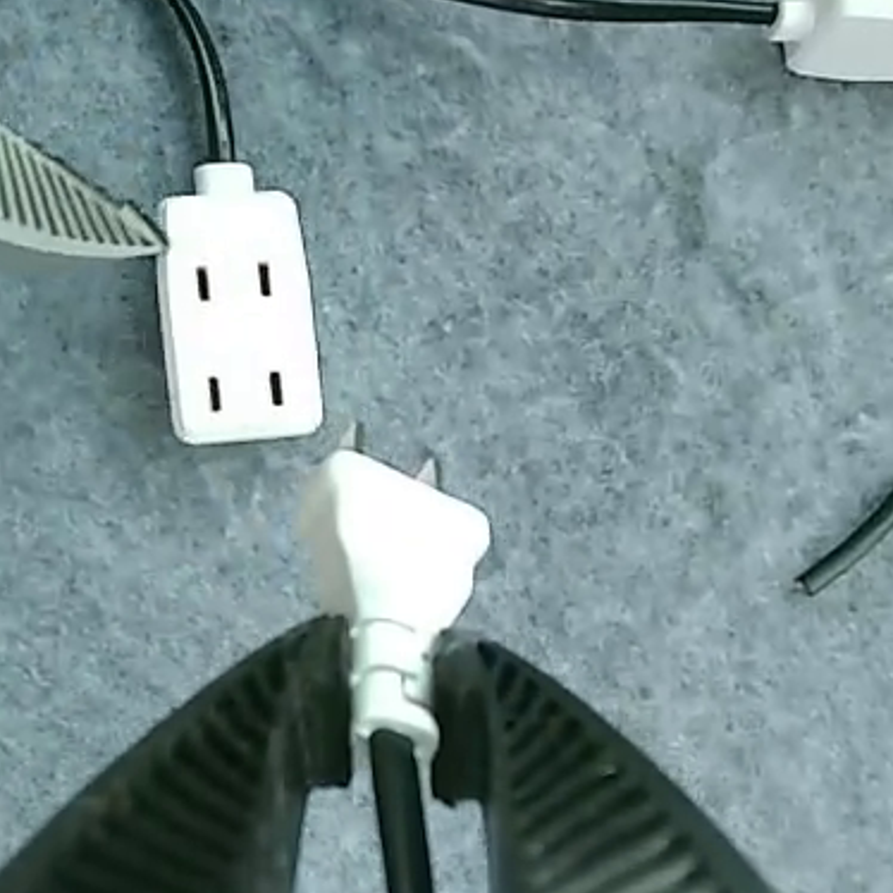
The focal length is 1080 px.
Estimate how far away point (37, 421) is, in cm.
24.2
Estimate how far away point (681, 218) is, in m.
0.26
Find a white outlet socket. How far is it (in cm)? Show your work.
Pixel: (239, 330)
Endpoints: (218, 164), (251, 441)
Apparent span = √((251 - 218)² + (441 - 164)²) = 279 px
Physical span ≈ 5.9 cm
Depth = focal length · physical span / apparent span = 1080 · 5.9 / 279 = 22.8 cm
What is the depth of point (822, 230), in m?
0.27
